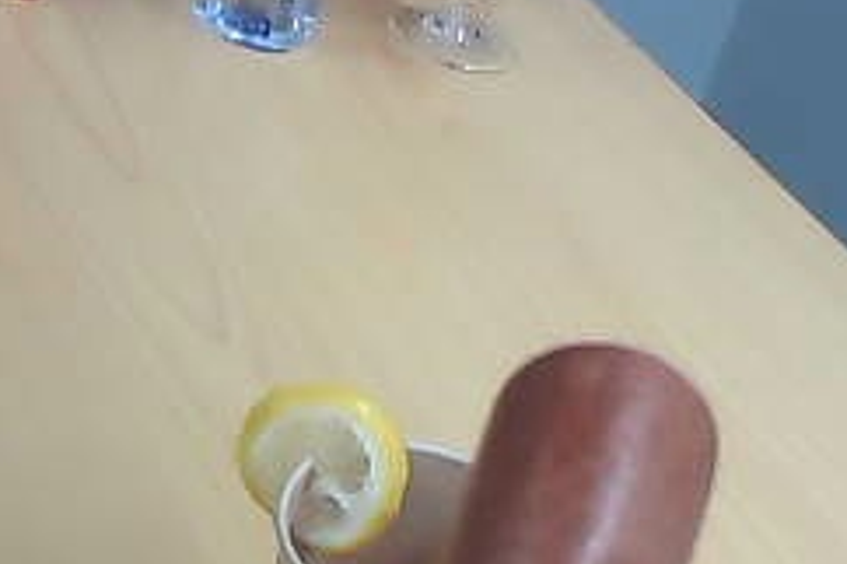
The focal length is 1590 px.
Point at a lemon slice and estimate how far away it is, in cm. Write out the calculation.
Position in the image: (327, 429)
Endpoints: (261, 396), (387, 523)
Apparent size = sqrt((387 - 261)^2 + (523 - 396)^2) = 179 px
True size ≈ 4.5 cm
Depth = focal length * true size / apparent size = 1590 * 4.5 / 179 = 40.0 cm
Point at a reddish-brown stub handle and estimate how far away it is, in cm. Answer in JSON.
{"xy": [589, 474], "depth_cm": 10.8}
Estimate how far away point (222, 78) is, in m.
0.767
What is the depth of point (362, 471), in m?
0.398
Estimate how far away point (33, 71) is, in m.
0.712
